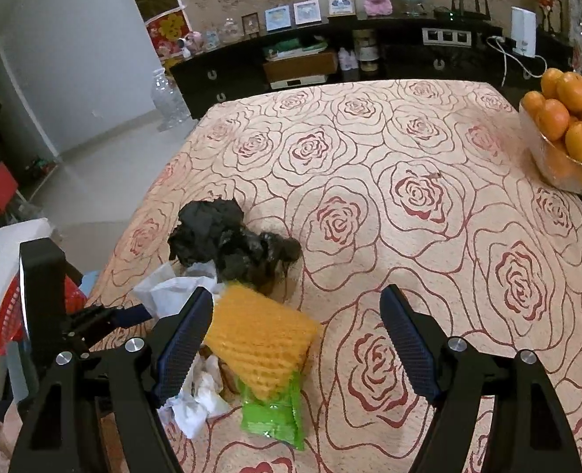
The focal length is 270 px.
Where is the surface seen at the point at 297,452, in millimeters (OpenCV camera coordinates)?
(4, 155, 148)

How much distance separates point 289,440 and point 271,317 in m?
0.091

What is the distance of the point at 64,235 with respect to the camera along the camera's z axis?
1.274 metres

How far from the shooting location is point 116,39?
4.474 ft

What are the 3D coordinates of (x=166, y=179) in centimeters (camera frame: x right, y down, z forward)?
(-21.0, -9.4, 41.7)

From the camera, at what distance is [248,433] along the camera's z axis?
0.538 ft

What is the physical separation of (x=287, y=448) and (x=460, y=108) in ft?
1.668

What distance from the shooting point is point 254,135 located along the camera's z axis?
1.410 ft

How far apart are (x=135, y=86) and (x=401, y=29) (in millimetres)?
2014

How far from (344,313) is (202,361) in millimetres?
124

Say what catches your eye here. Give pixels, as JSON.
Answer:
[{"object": "yellow foam net", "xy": [259, 338]}]

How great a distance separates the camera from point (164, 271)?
244 mm

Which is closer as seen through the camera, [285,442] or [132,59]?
[285,442]

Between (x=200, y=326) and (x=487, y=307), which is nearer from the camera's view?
(x=200, y=326)

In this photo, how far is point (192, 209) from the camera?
0.818 feet

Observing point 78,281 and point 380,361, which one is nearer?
point 380,361

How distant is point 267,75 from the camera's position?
3.965ft

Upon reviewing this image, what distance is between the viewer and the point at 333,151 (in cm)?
34.8
